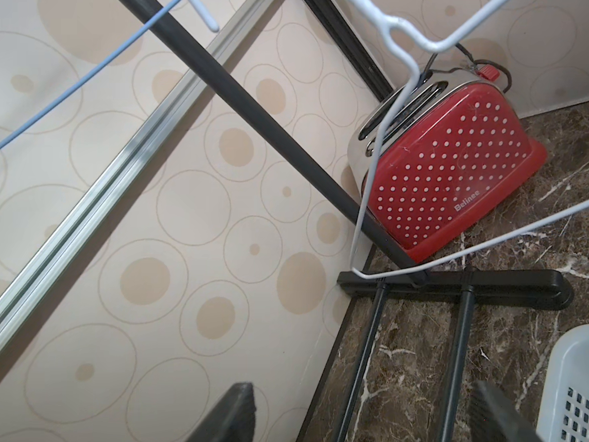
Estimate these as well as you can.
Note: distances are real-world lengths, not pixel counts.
Please compute the straight-line distance between the spot at pixel (1, 437) and the spot at pixel (9, 395).

roughly 3.8 cm

Depth estimate for the spot at pixel (341, 132), please.

roughly 69.5 cm

The spot at pixel (210, 355) or the spot at pixel (2, 258), which one's closer?

the spot at pixel (2, 258)

